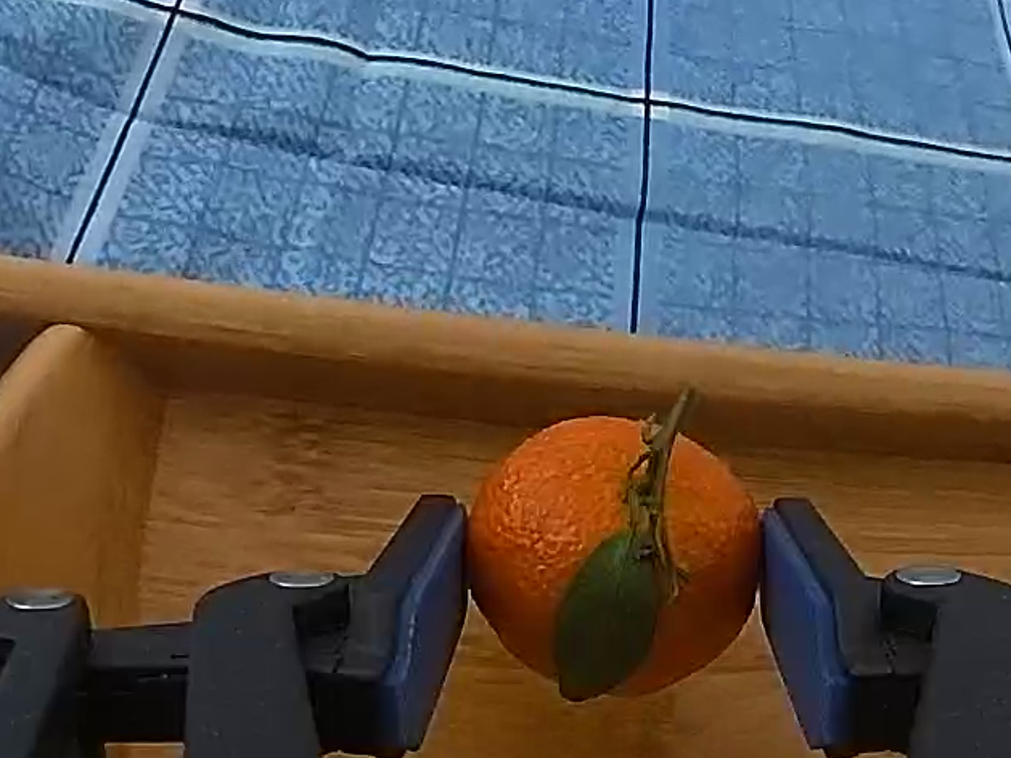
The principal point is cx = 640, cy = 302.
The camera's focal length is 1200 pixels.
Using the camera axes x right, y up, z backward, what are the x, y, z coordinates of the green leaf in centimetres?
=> -0.1, -4.1, -12.9
